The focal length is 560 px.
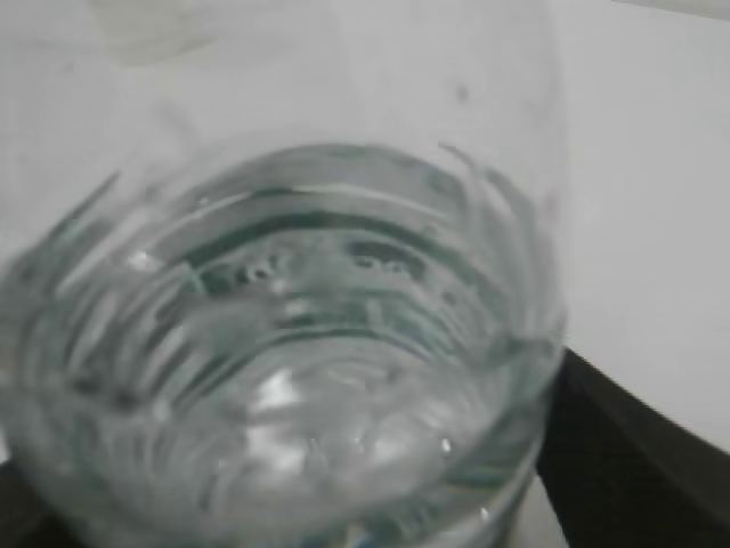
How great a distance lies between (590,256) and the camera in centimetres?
20.4

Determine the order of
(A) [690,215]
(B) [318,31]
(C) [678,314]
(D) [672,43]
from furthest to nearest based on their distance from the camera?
1. (B) [318,31]
2. (D) [672,43]
3. (A) [690,215]
4. (C) [678,314]

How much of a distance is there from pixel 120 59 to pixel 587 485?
0.398 meters

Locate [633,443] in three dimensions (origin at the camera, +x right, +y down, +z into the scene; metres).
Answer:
(0.039, 0.028, 0.082)

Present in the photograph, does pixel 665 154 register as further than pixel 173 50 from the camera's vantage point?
No

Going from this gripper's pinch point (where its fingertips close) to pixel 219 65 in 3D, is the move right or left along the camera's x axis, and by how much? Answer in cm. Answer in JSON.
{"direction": "left", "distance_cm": 9.8}

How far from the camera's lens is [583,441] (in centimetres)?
9.7

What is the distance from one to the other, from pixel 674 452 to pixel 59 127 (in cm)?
34.9

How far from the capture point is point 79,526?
0.242 feet

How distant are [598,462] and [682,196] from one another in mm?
169

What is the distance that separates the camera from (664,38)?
34.4 cm

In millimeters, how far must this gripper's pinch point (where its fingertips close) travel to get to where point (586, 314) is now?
95

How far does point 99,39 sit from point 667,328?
44.4cm

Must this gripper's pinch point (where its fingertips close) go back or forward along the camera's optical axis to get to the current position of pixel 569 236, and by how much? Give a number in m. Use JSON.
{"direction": "forward", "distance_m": 0.091}

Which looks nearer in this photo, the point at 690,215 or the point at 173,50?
the point at 690,215

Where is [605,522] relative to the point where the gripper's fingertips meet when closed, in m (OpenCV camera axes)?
(0.039, 0.017, -0.031)

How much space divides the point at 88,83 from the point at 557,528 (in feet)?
1.236

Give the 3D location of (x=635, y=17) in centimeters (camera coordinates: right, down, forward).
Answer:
(17.8, -15.7, 37.5)

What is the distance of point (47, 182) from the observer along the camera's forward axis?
0.934ft

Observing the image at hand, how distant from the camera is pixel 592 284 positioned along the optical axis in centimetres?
19.3

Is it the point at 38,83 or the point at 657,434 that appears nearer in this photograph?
the point at 657,434

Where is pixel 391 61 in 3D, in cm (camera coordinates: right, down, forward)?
(1.6, -12.5, 36.4)

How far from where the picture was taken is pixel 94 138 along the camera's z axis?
12.40 inches

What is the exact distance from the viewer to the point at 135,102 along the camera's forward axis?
34.6 cm

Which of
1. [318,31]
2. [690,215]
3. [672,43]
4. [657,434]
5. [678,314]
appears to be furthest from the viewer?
[318,31]

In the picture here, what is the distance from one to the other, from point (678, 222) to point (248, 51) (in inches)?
11.75

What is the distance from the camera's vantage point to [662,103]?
28.3 centimetres
